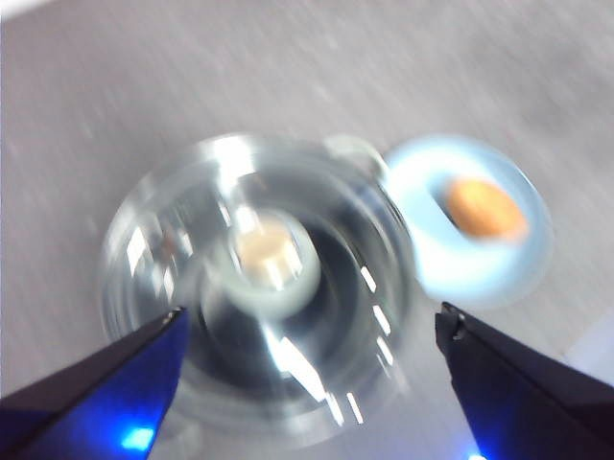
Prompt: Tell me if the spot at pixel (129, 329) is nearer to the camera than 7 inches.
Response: No

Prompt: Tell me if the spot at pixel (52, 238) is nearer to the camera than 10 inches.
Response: No

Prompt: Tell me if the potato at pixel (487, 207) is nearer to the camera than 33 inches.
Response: Yes

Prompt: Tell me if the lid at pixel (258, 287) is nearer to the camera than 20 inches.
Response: Yes

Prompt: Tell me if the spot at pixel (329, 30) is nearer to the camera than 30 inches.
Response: Yes

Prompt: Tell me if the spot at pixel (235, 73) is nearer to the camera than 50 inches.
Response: Yes

